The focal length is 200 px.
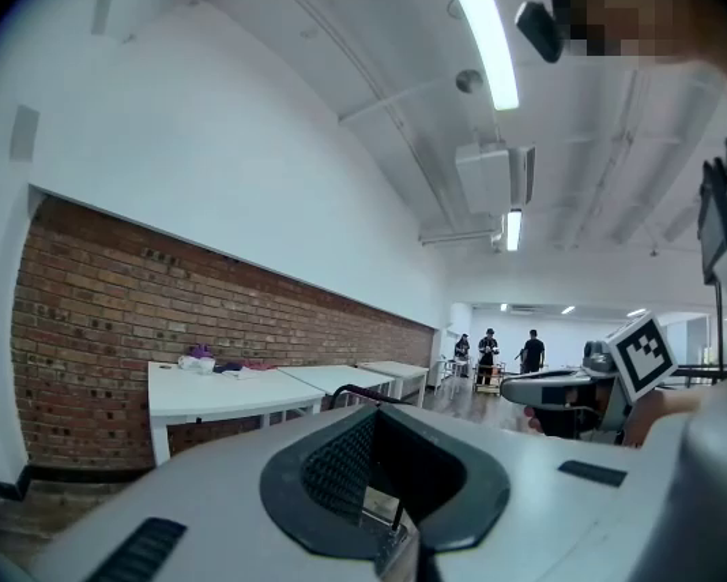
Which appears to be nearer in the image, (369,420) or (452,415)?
(369,420)

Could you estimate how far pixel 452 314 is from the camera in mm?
4626

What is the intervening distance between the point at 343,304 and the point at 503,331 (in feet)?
18.753

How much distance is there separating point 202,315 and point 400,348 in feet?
8.703

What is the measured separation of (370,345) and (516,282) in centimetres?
335.2

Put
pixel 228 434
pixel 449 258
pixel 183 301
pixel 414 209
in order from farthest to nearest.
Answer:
pixel 449 258, pixel 414 209, pixel 228 434, pixel 183 301

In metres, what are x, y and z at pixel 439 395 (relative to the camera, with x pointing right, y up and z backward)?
(1.472, -2.042, -3.548)

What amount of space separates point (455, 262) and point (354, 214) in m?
3.311

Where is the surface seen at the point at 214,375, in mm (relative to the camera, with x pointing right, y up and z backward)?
(-786, -427, -892)

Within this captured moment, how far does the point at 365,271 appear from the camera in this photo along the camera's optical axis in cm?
210.5

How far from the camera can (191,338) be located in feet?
3.175

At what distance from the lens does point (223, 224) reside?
3.346 feet

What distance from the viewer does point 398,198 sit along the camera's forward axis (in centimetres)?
272.5

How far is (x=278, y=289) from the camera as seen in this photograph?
4.798 feet

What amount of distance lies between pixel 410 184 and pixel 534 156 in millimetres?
1520

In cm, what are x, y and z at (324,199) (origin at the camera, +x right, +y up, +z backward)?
(-32.4, 76.1, -163.7)

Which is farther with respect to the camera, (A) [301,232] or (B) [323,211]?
(B) [323,211]

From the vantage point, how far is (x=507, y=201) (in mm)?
1911

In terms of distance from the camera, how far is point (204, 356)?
36.23 inches

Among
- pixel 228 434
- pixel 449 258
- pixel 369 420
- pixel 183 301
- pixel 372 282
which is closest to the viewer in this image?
pixel 369 420

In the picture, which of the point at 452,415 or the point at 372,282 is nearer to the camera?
the point at 372,282

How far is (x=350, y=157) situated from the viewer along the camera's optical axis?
189.2 cm

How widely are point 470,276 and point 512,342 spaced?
3.021m
